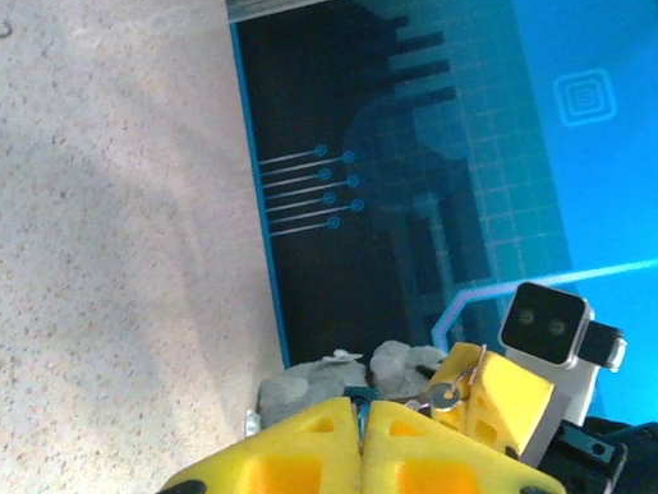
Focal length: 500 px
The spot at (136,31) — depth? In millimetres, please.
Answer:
420 millimetres, roughly.
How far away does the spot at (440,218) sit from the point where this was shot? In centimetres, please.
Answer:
The spot at (440,218) sits about 70.2 centimetres away.
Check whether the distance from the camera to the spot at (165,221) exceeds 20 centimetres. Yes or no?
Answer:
yes
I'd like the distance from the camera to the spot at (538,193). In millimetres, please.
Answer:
It's roughly 683 millimetres from the lens.
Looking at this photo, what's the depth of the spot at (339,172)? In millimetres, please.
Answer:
I'd estimate 732 millimetres.
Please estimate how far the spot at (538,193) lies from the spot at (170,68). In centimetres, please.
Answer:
That's roughly 49.8 centimetres.
